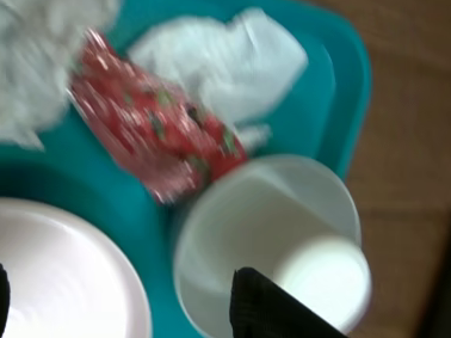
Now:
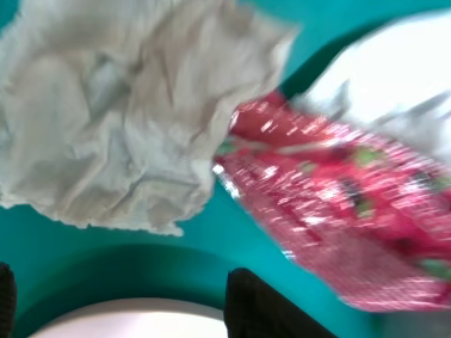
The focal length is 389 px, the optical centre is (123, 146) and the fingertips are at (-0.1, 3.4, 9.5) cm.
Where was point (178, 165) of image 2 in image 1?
[45, 80]
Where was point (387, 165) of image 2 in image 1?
[174, 105]
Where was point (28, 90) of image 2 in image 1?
out of view
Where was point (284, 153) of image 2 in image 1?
[114, 86]
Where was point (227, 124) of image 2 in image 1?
[81, 54]
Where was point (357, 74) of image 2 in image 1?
[159, 46]
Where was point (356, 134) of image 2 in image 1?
[157, 83]
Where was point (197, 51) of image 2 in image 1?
[66, 1]
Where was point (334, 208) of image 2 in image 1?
[144, 130]
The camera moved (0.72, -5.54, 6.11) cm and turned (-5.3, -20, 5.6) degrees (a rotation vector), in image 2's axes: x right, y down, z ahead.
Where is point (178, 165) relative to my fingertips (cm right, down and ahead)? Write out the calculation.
In image 1: (45, 80)
Lens distortion: small
Without the rotation = (45, 80) rotated by (5.3, 20, -5.6) degrees = (174, 44)
Parallax in y = 44 - 165 = -121 px
Pixels from centre = 44 - 146 = -102 px
Depth = (focal length * move down - pixels from centre * move ahead) / parallax = (389 * (-5.54) - (-102) * 6.11) / (-121) = (-2155.06 - (-623.22)) / (-121) = -1531.84 / (-121) = 12.7 cm
Right of the camera = (x - centre x) * depth / focal length = (178 - 123) * 12.7 / 389 = 1.8 cm
Down from the camera = (y - centre y) * depth / focal length = (165 - 146) * 12.7 / 389 = 0.6 cm
Offset = (right, down, depth) - fingertips = (1.8, 0.6, 12.7) - (-0.1, 3.4, 9.5) = (1.9, -2.8, 3.2) cm
Between the fingers? no
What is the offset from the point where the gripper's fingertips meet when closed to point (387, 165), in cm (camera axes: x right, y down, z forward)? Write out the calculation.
In image 1: (174, 105)
Lens distortion: small
Without the rotation = (174, 105) rotated by (5.3, 20, -5.6) degrees = (320, 48)
Parallax in y = 48 - 165 = -117 px
Pixels from centre = 48 - 146 = -98 px
Depth = (focal length * move down - pixels from centre * move ahead) / parallax = (389 * (-5.54) - (-98) * 6.11) / (-117) = (-2155.06 - (-598.78)) / (-117) = -1556.28 / (-117) = 13.3 cm
Right of the camera = (x - centre x) * depth / focal length = (387 - 123) * 13.3 / 389 = 9.0 cm
Down from the camera = (y - centre y) * depth / focal length = (165 - 146) * 13.3 / 389 = 0.6 cm
Offset = (right, down, depth) - fingertips = (9.0, 0.6, 13.3) - (-0.1, 3.4, 9.5) = (9.1, -2.8, 3.8) cm
Between the fingers? no
